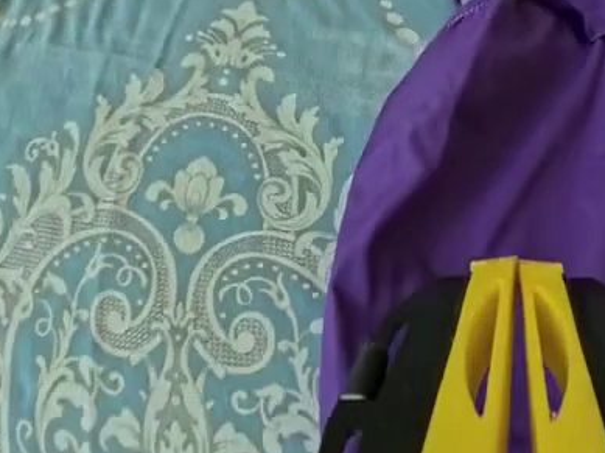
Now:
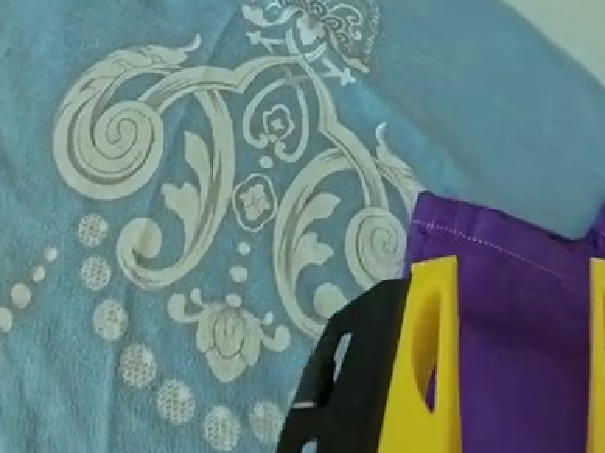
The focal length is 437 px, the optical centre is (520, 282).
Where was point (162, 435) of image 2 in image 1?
out of view
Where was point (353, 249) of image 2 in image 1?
out of view
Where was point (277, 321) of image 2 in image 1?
out of view
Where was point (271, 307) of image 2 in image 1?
out of view
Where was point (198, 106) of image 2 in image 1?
out of view
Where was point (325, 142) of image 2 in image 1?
out of view
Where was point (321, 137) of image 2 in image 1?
out of view
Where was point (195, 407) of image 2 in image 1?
out of view
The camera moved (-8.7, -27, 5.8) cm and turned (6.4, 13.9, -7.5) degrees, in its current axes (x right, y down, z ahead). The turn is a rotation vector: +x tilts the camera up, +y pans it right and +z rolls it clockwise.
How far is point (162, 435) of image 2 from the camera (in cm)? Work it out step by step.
In image 1: out of view, so can't triangulate
Estimated depth ≈ 13.4 cm
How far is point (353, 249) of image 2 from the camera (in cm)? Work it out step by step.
In image 1: out of view, so can't triangulate
Estimated depth ≈ 22.0 cm
